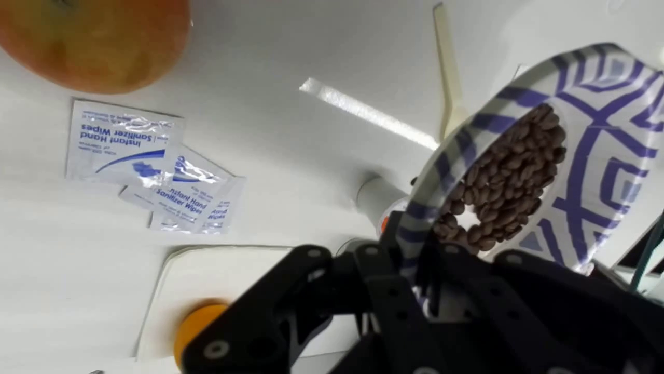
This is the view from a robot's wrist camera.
What's the range from the camera to pixel (x=470, y=58)? No need to be exact. Tell me briefly.
Close to 322 millimeters.

Find the depth of pixel (x=1, y=51). No need to be exact. Tell me briefly.
Close to 176 millimeters.

How far from the camera would you say pixel (x=89, y=275) is? No need to be exact. Tell me briefly.
Pixel (x=89, y=275) sits about 261 millimeters away.

Pixel (x=350, y=229) — depth? No need to be exact. Tell me briefly.
It's 367 millimeters away.

what is distance of pixel (x=419, y=72) to the camera
No need to be exact. Tell me briefly.
It's roughly 303 millimeters from the lens.

What depth does the camera see pixel (x=578, y=43) at? No need to be exact. Tell me briefly.
The depth is 381 millimeters.

I'd like the distance from the camera to pixel (x=581, y=204). No need to be exact. Tell me briefly.
The depth is 199 millimeters.

So how far is pixel (x=89, y=275) from pixel (x=350, y=229)? No need to be exact. Tell me briefly.
213 millimeters

